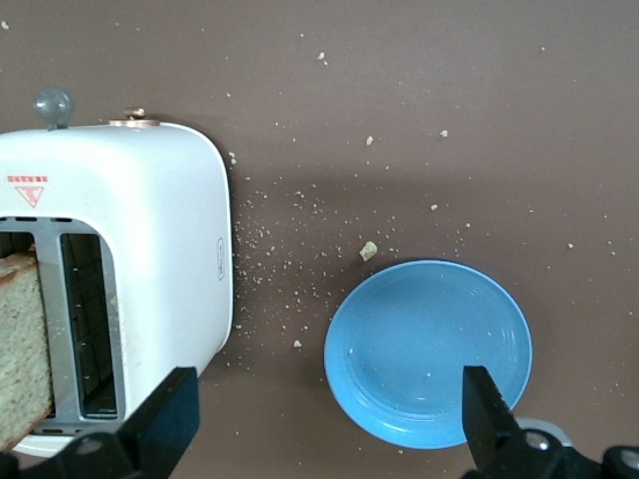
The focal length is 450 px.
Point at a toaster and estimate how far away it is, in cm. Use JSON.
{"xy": [118, 204], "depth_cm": 26.7}
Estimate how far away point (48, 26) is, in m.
0.399
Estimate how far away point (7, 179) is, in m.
0.262
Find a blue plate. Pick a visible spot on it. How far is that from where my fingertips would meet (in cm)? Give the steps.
Where the fingertips would meet: pixel (332, 375), depth ≈ 16.4 cm
Blue plate: pixel (421, 319), depth ≈ 43.8 cm
Forward = object depth − fingertip depth = 43.8 − 16.4 = 27.4 cm
Right of the fingertips ≈ 7.0 cm
Down from the fingertips ≈ 4.9 cm
Distance = √(forward² + right² + down²) = √(27.4² + 7.0² + 4.9²) = 28.7 cm
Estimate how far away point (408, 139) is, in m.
0.411
